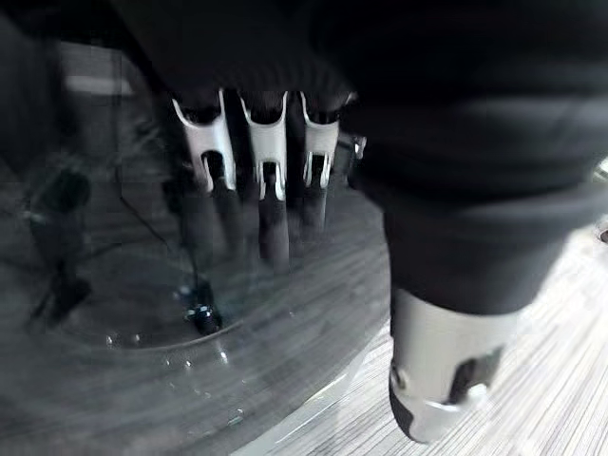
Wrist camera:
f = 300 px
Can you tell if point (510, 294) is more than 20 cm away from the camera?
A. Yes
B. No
B.
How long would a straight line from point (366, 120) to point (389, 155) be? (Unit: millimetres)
9 mm.
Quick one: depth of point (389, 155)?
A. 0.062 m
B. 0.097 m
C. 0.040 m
A.
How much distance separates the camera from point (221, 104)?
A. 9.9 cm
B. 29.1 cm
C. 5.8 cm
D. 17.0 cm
A.
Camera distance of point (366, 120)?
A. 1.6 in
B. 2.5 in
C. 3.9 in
B.
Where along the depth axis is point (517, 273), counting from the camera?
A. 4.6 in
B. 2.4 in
B.
